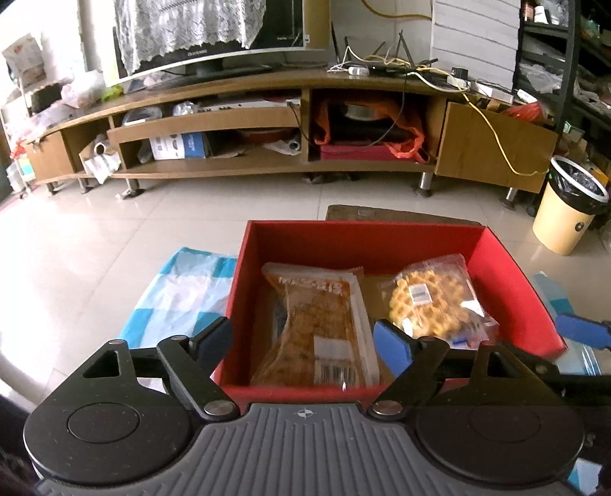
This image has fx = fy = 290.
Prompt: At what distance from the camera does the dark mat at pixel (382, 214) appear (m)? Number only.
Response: 0.435

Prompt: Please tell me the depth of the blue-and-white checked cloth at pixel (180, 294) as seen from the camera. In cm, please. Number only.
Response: 29.0

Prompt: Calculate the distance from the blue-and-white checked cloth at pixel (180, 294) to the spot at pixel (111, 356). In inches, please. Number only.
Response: 8.8

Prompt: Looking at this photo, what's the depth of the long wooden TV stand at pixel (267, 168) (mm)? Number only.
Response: 823

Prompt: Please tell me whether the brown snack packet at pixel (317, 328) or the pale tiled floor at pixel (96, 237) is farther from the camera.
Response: pale tiled floor

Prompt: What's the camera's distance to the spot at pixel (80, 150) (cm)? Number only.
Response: 91.8

